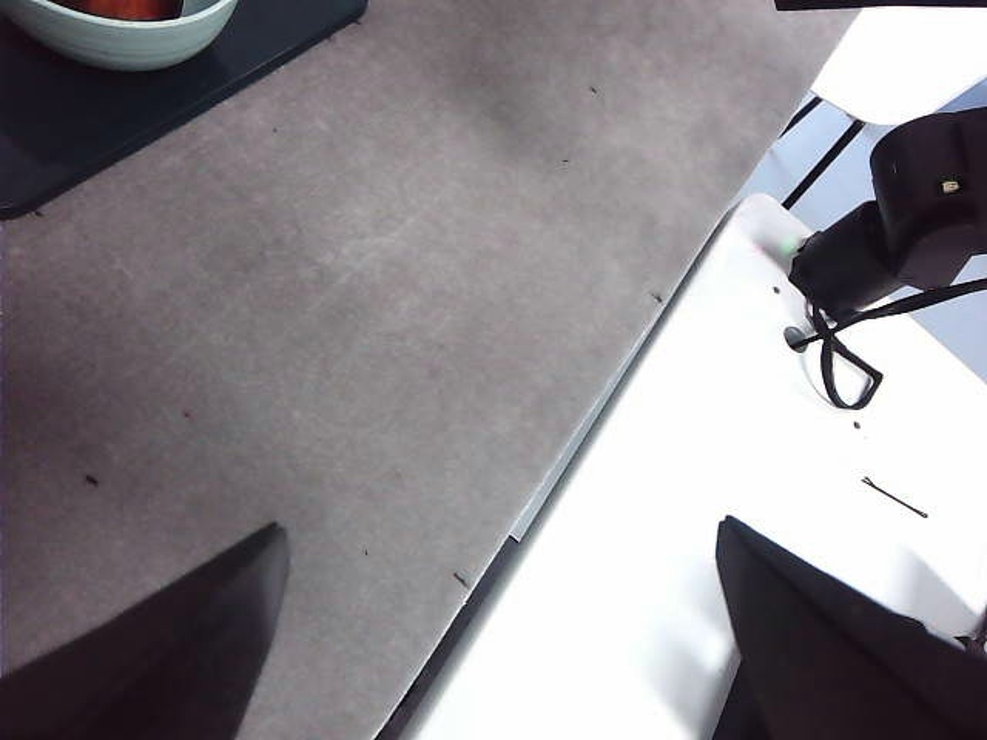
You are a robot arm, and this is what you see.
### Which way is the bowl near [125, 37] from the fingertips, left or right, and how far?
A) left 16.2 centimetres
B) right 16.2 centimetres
A

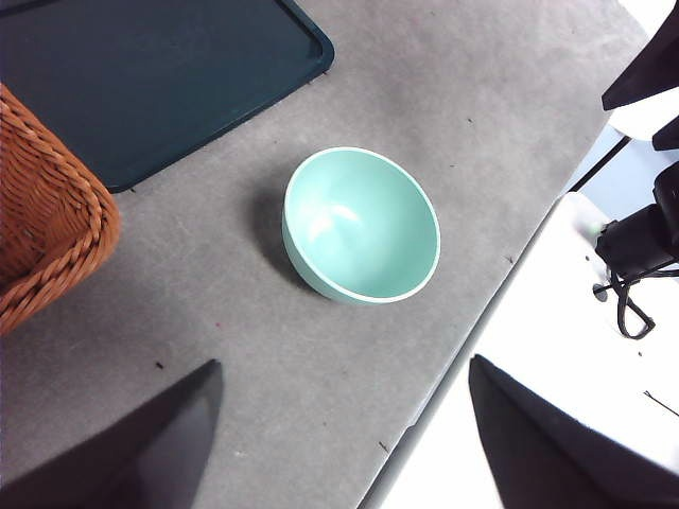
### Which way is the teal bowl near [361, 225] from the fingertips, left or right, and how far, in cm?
right 1.0 centimetres

